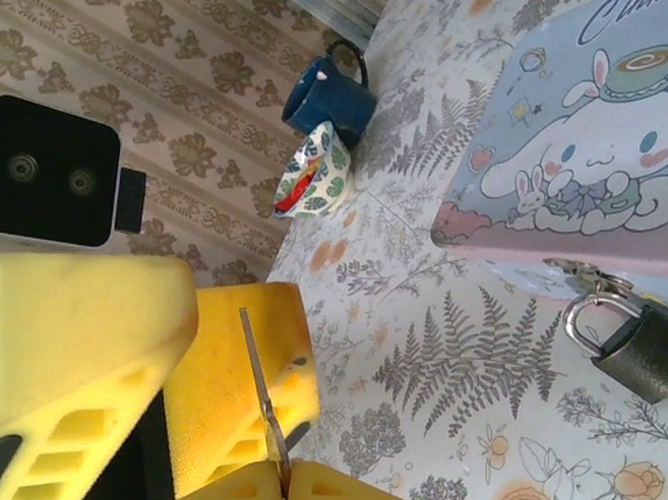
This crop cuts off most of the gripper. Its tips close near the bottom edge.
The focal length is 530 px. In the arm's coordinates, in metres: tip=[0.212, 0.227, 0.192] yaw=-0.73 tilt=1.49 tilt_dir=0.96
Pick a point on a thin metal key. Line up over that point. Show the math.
Thin metal key: pixel (262, 384)
Spot straight below the gripper: (283, 491)
Offset right in the picture: about 0.005 m (as if seen from straight overhead; perspective puts the point's pixel left of the landing spot)
Offset up in the picture: about 0.019 m
Picture right, in the arm's axes = (cos(yaw), sin(yaw)) = (cos(-0.73), sin(-0.73)) = (0.745, -0.667)
Picture up, in the arm's axes = (-sin(yaw), cos(yaw)) = (0.667, 0.745)
Move = offset right * picture right + offset up * picture up = 0.005 * (0.745, -0.667) + 0.019 * (0.667, 0.745) = (0.016, 0.011) m
Target = tip + move = (0.212, 0.227) + (0.016, 0.011) = (0.228, 0.238) m
Length of the move = sqrt(0.016^2 + 0.011^2) = 0.019 m
Lined up already (within 0.02 m)? 0.019 < 0.02, so yes
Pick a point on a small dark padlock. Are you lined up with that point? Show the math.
Small dark padlock: pixel (650, 348)
Spot straight below the gripper: (283, 491)
Offset right in the picture: about 0.032 m
Offset up in the picture: about 0.100 m
Picture right, in the arm's axes = (cos(yaw), sin(yaw)) = (cos(-0.73), sin(-0.73)) = (0.745, -0.667)
Picture up, in the arm's axes = (-sin(yaw), cos(yaw)) = (0.667, 0.745)
Move = offset right * picture right + offset up * picture up = 0.032 * (0.745, -0.667) + 0.100 * (0.667, 0.745) = (0.091, 0.053) m
Target = tip + move = (0.212, 0.227) + (0.091, 0.053) = (0.303, 0.280) m
Length of the move = sqrt(0.091^2 + 0.053^2) = 0.105 m
Lined up (within 0.02 m)? 0.105 >= 0.02, so no
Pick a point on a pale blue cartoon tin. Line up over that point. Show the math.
Pale blue cartoon tin: pixel (586, 153)
Spot straight below the gripper: (283, 491)
Offset right in the picture: about 0.074 m
Offset up in the picture: about 0.145 m
Picture right, in the arm's axes = (cos(yaw), sin(yaw)) = (cos(-0.73), sin(-0.73)) = (0.745, -0.667)
Picture up, in the arm's axes = (-sin(yaw), cos(yaw)) = (0.667, 0.745)
Move = offset right * picture right + offset up * picture up = 0.074 * (0.745, -0.667) + 0.145 * (0.667, 0.745) = (0.152, 0.059) m
Target = tip + move = (0.212, 0.227) + (0.152, 0.059) = (0.364, 0.286) m
Length of the move = sqrt(0.152^2 + 0.059^2) = 0.163 m
Lined up already (within 0.02 m)? 0.163 >= 0.02, so no
